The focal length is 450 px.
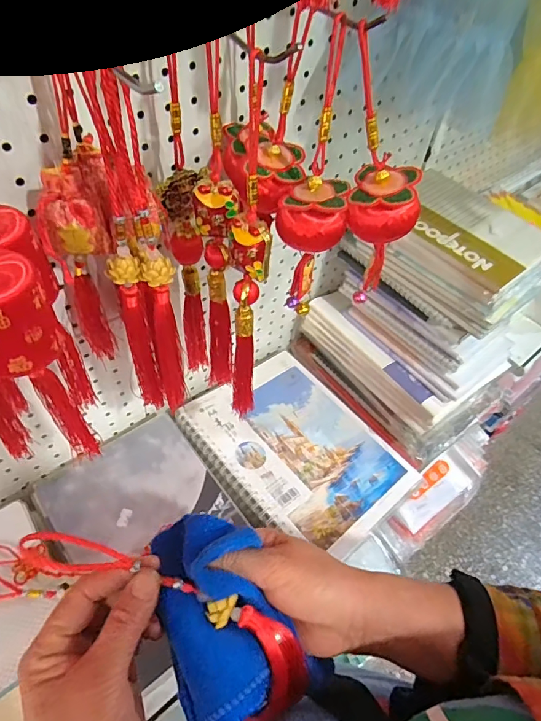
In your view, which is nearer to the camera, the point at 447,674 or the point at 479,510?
the point at 447,674

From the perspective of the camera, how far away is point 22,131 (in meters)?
0.299

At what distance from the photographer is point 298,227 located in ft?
1.100

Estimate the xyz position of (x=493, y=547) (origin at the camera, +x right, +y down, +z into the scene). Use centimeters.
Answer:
(66.6, 56.0, 134.2)

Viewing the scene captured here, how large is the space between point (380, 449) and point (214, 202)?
0.439 meters

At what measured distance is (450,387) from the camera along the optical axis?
59.6 centimetres

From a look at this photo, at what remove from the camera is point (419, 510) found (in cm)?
85.2

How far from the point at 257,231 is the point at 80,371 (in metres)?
0.193

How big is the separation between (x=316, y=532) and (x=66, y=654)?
13.25 inches

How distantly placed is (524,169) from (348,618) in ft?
3.484

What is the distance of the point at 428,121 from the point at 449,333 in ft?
0.956

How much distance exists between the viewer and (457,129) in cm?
66.4

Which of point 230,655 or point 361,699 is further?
point 361,699

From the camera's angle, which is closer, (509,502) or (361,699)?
(361,699)

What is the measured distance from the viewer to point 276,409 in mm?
653

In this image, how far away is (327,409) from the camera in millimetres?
665

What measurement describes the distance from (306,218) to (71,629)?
12.04 inches

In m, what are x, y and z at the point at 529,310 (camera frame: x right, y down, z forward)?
(0.441, -0.086, 0.766)

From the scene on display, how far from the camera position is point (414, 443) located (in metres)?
0.634

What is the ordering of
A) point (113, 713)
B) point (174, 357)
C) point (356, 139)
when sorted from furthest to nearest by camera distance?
1. point (356, 139)
2. point (174, 357)
3. point (113, 713)

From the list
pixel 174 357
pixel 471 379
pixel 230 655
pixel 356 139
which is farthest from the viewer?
pixel 471 379

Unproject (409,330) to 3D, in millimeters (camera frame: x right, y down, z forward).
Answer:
(188, -41, 608)

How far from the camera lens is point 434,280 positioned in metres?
0.542
